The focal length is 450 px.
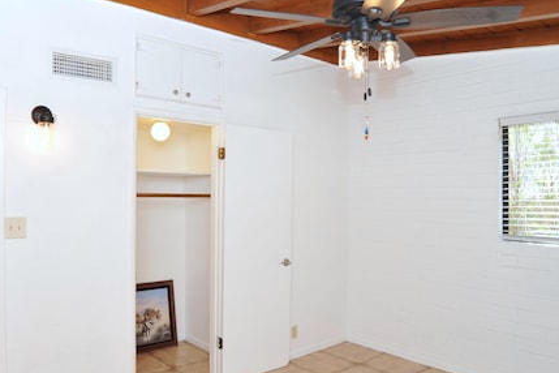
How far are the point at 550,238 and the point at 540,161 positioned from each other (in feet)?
1.90

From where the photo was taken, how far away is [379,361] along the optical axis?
424cm

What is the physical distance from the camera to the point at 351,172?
187 inches

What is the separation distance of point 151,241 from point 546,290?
3287 millimetres

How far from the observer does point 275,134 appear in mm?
3901

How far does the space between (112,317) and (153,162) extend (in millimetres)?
1689

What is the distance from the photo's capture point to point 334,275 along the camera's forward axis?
4.62 metres

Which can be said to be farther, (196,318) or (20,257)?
(196,318)

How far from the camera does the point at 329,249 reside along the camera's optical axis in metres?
4.56

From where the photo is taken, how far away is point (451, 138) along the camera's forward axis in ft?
13.5

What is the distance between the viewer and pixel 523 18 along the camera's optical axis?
10.3 feet

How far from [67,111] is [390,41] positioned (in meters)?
1.95

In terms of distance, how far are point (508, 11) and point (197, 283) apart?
3325 mm

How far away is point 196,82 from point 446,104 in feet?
7.20

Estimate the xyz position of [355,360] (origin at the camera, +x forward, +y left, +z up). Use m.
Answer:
(4.24, -0.67, -1.58)

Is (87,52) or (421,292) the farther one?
(421,292)

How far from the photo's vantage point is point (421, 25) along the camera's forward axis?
2392 millimetres

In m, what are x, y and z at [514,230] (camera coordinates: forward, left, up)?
(3.82, -1.82, -0.34)

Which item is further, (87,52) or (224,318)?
(224,318)

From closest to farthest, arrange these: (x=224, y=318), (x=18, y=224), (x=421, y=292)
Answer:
(x=18, y=224) → (x=224, y=318) → (x=421, y=292)

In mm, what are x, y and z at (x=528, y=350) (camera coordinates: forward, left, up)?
(3706, -1867, -1240)

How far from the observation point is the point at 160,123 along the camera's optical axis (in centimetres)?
397

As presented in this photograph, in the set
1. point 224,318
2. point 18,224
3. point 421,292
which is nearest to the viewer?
point 18,224
